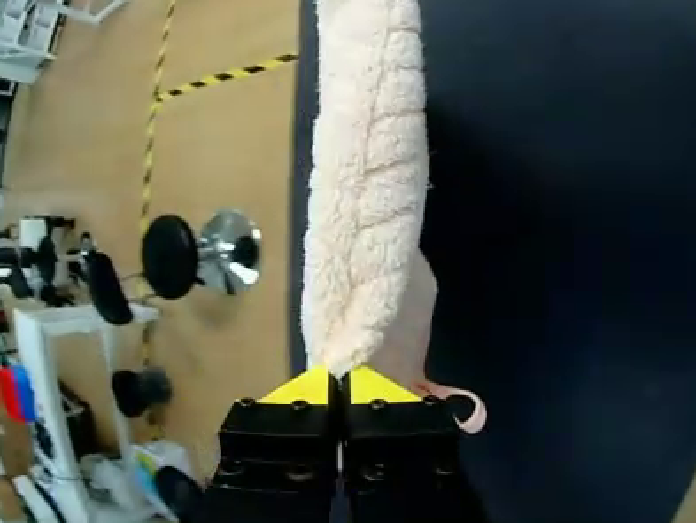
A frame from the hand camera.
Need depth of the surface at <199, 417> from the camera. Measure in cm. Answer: ~161.5 cm
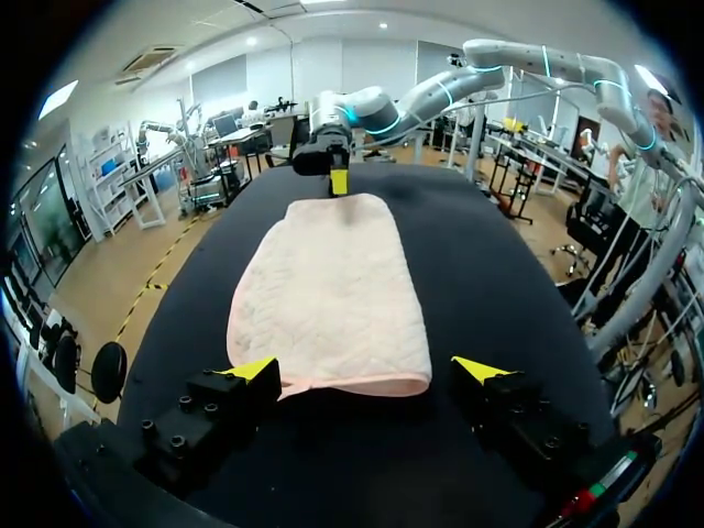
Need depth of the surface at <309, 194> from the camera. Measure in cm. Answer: ~51.3 cm
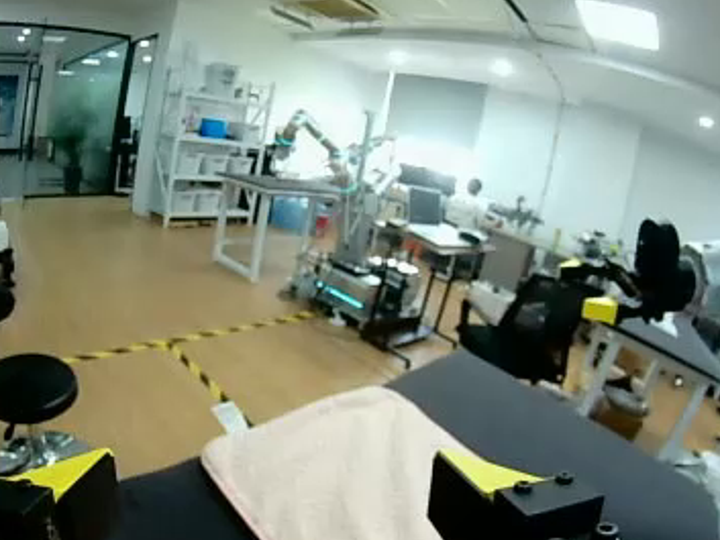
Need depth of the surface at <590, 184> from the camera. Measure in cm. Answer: ~376.6 cm
